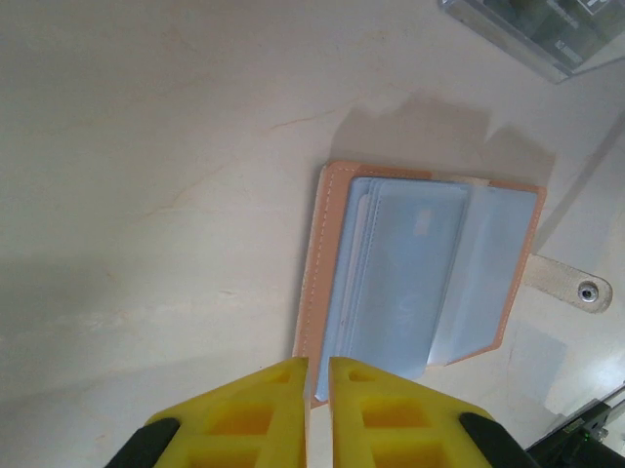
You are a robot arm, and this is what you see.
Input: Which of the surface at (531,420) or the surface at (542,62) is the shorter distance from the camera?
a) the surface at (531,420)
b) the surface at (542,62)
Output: b)
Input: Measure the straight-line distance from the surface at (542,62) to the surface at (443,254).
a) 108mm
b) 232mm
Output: a)
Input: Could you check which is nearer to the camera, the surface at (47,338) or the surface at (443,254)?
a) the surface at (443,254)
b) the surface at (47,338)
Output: b)
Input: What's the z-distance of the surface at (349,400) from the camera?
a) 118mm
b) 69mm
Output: b)
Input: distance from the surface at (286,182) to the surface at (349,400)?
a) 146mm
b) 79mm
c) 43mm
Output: b)
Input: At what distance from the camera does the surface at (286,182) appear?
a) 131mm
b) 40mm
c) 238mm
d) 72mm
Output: a)
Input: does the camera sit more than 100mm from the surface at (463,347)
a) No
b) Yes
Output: b)
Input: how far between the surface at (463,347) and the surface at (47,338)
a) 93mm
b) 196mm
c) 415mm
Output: b)
